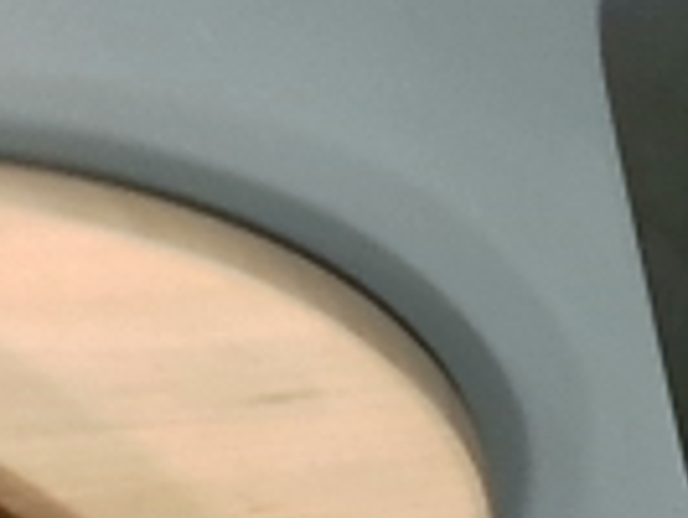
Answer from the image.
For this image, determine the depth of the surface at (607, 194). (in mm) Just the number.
188
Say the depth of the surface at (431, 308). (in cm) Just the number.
20.1
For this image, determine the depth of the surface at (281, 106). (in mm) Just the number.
185
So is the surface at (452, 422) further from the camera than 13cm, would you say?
yes
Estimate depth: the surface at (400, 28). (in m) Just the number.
0.177
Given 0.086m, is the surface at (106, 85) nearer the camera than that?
no
